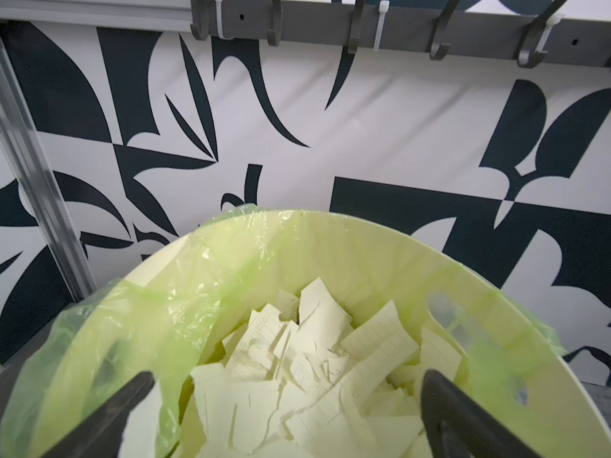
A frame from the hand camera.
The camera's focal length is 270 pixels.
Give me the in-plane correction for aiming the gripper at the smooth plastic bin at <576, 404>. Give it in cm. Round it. 15 cm right, then 4 cm down
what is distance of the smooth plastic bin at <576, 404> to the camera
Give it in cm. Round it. About 14 cm
